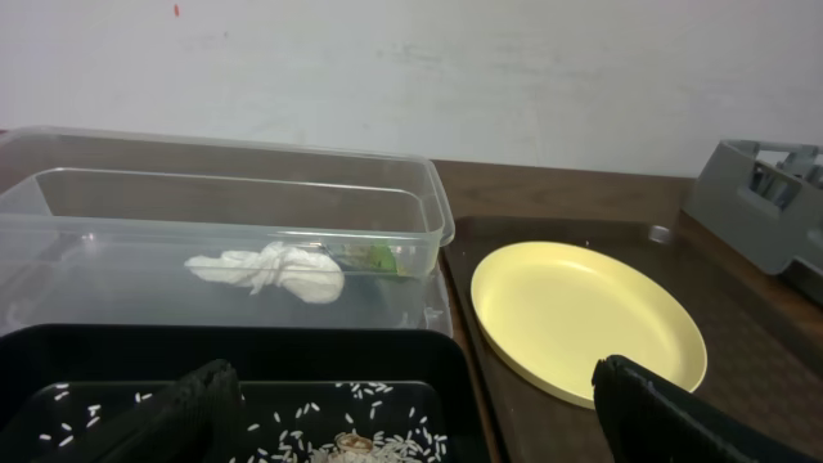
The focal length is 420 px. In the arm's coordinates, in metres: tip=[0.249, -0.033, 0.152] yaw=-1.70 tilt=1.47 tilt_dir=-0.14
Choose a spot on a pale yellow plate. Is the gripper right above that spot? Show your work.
Pale yellow plate: at (572, 309)
Going straight down, the gripper lands: below the picture
Offset right in the picture ≈ 0.162 m
Offset up in the picture ≈ 0.212 m
Picture right, in the arm's axes = (cos(yaw), sin(yaw)) = (cos(-1.70), sin(-1.70)) = (-0.129, -0.992)
Picture up, in the arm's axes = (-sin(yaw), cos(yaw)) = (0.992, -0.129)
Move = offset right · picture right + offset up · picture up = 0.162 · (-0.129, -0.992) + 0.212 · (0.992, -0.129) = (0.189, -0.188) m
Target = tip + move = (0.249, -0.033) + (0.189, -0.188) = (0.438, -0.221) m
Length of the move = √(0.189² + (-0.188)²) = 0.267 m
Lined up (within 0.02 m)? 0.267 ≥ 0.02, so no
